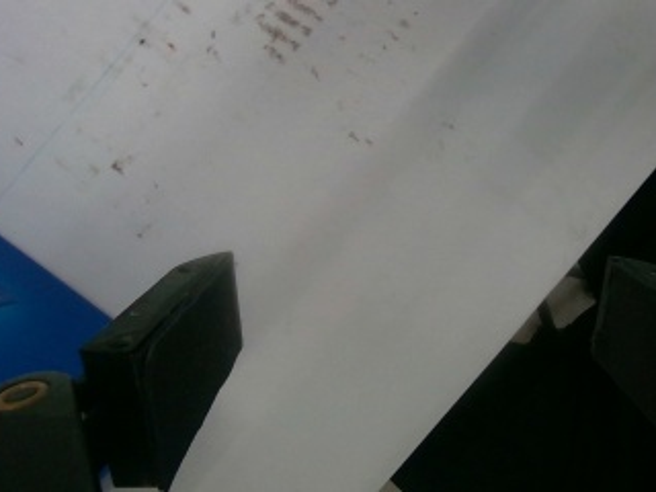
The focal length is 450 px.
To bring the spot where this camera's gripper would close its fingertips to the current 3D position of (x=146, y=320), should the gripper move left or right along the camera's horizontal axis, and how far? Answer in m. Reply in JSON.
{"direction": "left", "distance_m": 0.050}

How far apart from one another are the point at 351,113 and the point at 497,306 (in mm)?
156

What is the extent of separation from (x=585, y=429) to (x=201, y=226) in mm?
333

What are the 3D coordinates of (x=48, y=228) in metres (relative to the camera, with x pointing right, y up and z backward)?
(-0.169, 0.011, -0.286)

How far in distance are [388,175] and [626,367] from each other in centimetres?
21.0

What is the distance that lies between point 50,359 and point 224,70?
0.598 feet

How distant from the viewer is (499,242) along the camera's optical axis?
281 millimetres

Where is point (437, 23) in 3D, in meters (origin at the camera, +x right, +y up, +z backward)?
(0.069, 0.140, -0.273)

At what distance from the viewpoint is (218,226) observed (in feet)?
0.933

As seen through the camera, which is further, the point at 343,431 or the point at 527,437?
the point at 527,437

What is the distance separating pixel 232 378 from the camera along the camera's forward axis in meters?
0.291

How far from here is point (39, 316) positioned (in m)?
0.242

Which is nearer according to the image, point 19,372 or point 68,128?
point 19,372

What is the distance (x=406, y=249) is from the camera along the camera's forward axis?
283 millimetres

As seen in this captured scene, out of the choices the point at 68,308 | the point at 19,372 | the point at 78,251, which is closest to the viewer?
the point at 19,372

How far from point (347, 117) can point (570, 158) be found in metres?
0.148

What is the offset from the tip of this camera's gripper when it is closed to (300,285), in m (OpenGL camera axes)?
(-0.038, -0.018, -0.174)

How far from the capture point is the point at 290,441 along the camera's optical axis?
293mm

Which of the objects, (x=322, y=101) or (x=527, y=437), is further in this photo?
(x=527, y=437)

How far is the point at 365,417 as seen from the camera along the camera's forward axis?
29.1 centimetres

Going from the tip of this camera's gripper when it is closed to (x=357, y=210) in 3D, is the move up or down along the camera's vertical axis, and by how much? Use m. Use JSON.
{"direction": "up", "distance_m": 0.030}

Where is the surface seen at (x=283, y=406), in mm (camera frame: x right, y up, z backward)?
(-28, -104, -292)

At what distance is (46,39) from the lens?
0.279 m

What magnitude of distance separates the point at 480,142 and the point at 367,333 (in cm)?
14.2

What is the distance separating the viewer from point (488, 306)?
284mm

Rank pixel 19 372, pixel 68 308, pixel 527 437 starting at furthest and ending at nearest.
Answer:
pixel 527 437, pixel 68 308, pixel 19 372

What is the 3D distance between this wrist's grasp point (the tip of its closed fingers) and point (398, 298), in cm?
17.7
